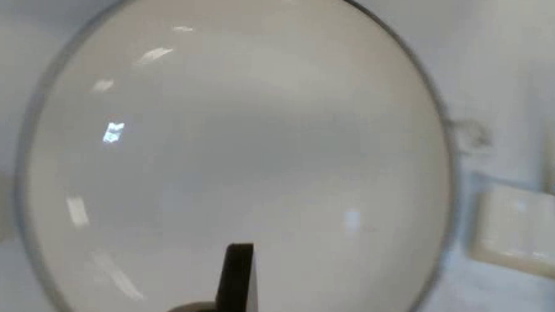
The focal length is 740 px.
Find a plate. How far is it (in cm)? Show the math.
Position in the image: (233, 105)
Opposite edges: (24, 133), (452, 185)
Apparent size = sqrt((452 - 24)^2 + (185 - 133)^2) = 431 px
True size ≈ 18.8 cm
Distance from the camera = focal length * true size / apparent size = 740 * 18.8 / 431 = 32.3 cm
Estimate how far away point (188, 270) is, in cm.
32.4
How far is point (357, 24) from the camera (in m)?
0.339
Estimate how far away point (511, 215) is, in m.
0.321
